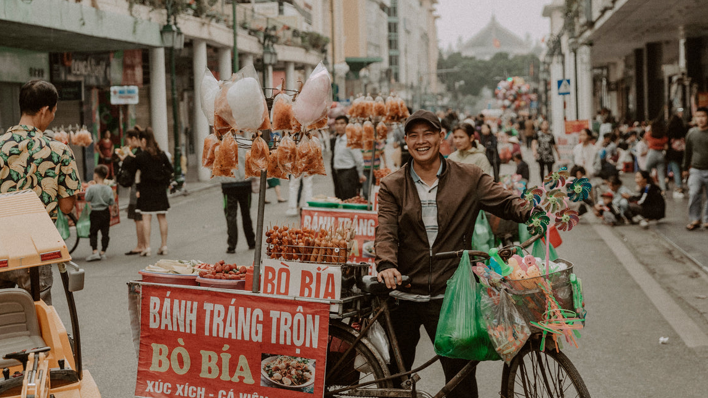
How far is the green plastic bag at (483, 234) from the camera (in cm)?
907.8
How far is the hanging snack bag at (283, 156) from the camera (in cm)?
564.8
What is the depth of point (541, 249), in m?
9.508
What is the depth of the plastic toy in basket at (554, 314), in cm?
446.9
